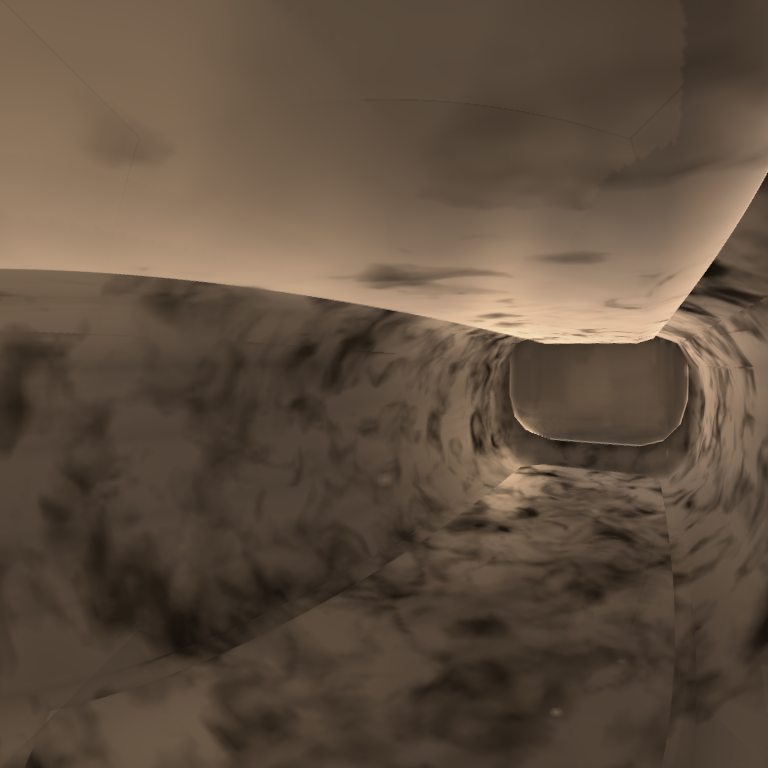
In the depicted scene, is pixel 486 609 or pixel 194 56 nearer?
pixel 194 56

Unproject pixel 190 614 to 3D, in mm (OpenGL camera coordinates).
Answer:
(-76, -91, -109)

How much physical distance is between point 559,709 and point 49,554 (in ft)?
0.591

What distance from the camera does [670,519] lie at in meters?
0.185

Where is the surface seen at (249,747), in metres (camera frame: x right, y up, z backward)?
(-0.038, -0.104, -0.061)

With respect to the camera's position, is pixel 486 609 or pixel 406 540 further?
pixel 406 540

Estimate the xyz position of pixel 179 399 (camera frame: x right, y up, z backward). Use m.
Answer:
(-0.079, -0.006, -0.126)

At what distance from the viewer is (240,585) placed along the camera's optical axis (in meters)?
0.131

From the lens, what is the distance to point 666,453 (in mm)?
286

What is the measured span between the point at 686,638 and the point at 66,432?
0.800 feet

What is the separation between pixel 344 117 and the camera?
0.022 m

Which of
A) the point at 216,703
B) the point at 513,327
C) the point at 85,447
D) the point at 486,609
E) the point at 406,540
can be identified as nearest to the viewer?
the point at 216,703

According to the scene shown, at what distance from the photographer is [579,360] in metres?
0.301

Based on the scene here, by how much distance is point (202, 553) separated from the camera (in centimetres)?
12.9

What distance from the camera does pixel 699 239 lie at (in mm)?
40

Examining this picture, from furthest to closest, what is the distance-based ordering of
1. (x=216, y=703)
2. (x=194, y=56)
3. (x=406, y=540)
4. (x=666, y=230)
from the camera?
(x=406, y=540)
(x=216, y=703)
(x=666, y=230)
(x=194, y=56)

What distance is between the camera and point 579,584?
14.1cm

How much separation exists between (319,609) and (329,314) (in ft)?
0.427

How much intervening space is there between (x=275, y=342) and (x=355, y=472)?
3.84 inches

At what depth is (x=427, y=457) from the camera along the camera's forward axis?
0.268 m

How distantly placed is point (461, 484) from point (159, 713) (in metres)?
0.255

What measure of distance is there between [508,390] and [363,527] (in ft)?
0.847
